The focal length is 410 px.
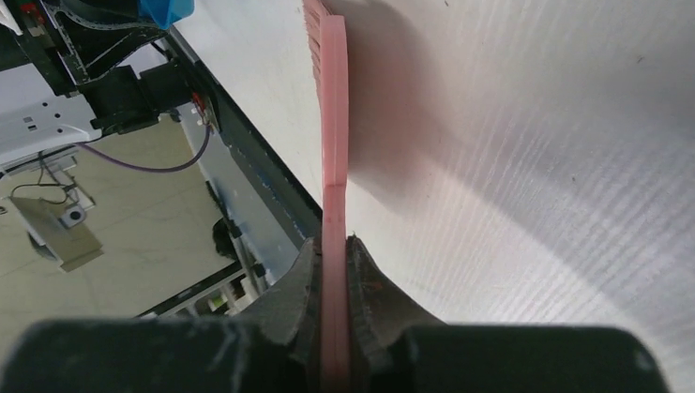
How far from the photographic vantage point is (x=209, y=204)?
3.06m

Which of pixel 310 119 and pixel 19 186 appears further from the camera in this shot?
pixel 19 186

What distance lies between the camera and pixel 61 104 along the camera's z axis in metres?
0.49

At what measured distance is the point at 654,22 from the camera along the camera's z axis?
0.304 ft

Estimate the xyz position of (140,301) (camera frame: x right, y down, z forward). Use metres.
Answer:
(-1.390, 0.697, 2.655)

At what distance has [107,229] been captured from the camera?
279.0 centimetres

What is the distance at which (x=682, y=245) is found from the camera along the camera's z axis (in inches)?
4.37

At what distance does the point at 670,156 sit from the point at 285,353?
0.11 meters

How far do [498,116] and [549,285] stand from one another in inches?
2.81

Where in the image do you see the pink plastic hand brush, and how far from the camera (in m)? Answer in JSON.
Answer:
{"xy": [334, 110], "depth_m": 0.139}

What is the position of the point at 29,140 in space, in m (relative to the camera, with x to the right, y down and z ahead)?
(-0.384, -0.068, 0.474)

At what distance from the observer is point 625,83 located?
104 mm

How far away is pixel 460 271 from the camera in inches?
8.33

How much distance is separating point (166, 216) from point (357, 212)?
2.98 m

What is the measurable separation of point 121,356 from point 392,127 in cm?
18.1

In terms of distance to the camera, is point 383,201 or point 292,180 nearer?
point 383,201

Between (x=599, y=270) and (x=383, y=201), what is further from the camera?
(x=383, y=201)

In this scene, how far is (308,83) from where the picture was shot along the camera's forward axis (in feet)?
0.85
